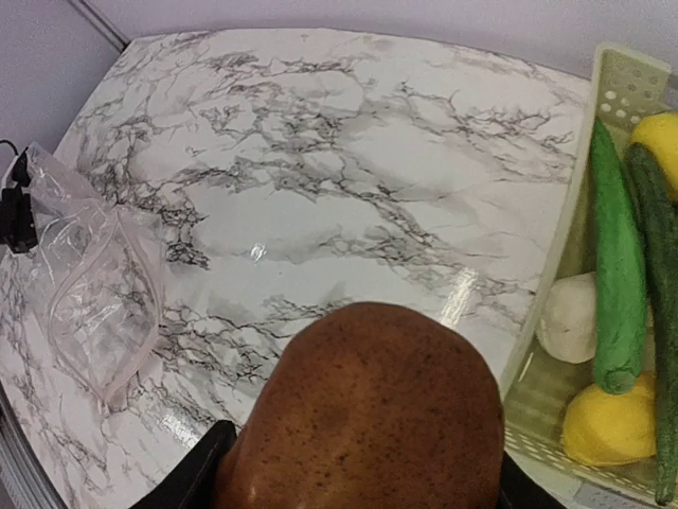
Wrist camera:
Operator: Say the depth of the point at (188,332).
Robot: 321mm or so.
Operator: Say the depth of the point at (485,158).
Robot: 280mm or so.
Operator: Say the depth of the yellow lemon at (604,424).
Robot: 149mm or so.
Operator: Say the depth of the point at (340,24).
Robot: 400mm or so.
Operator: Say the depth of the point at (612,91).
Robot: 213mm or so.
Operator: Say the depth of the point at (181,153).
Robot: 408mm or so.
